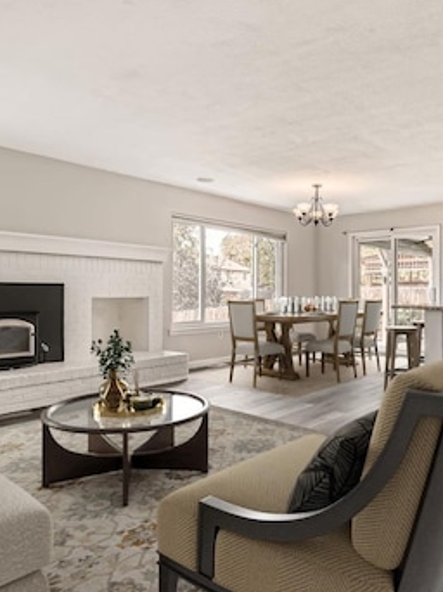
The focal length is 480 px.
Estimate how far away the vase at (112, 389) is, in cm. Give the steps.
Opposite edges: (112, 370), (112, 413)
True size ≈ 24.9 cm
Size in the image = 413 − 370 = 43 px
Depth = focal length × true size ÷ size in the image = 480 × 24.9 ÷ 43 = 278.0 cm
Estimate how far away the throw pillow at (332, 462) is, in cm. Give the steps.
Opposite edges: (376, 410), (301, 513)
True size ≈ 30.9 cm
Size in the image = √((376 − 301)² + (513 − 410)²) = 127 px
Depth = focal length × true size ÷ size in the image = 480 × 30.9 ÷ 127 = 116.8 cm
